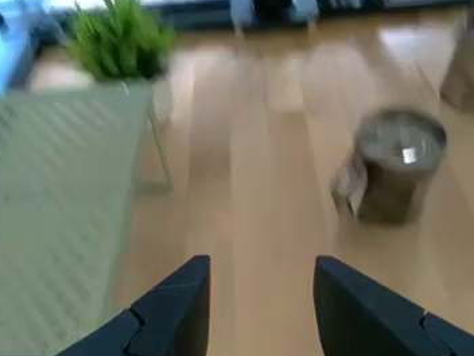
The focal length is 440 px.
Q1. I'm about to grab the small green plant. How wide is it (cm)?
A1. 9.4

Q2. From this vantage point, how far off is the small green plant (cm)?
A2. 44.6

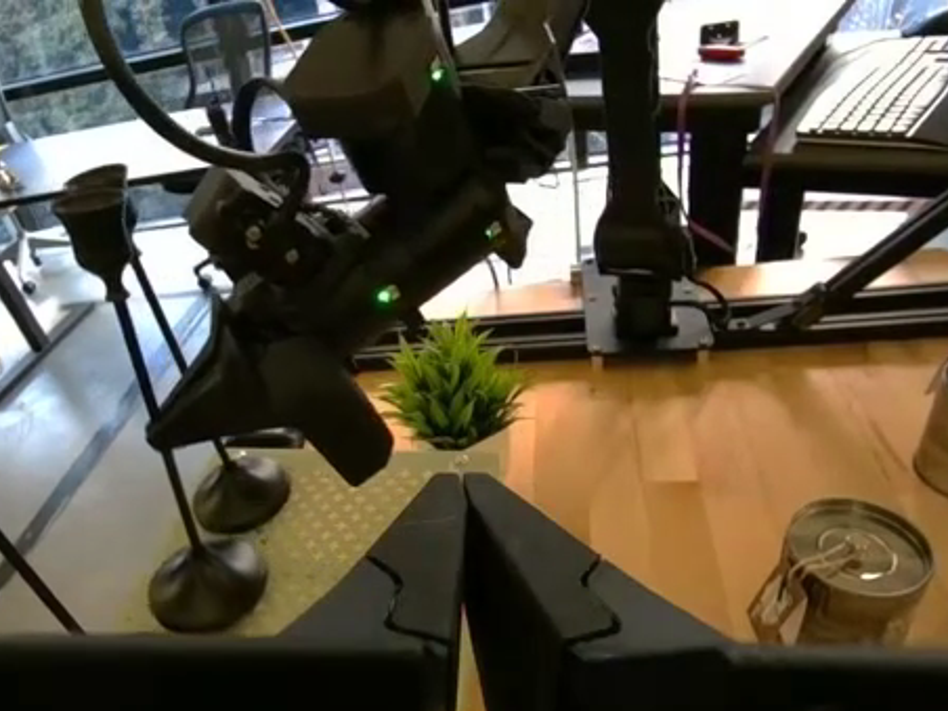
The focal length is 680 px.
Q3. From this vantage point, how far off is the small green plant (cm)?
A3. 55.2

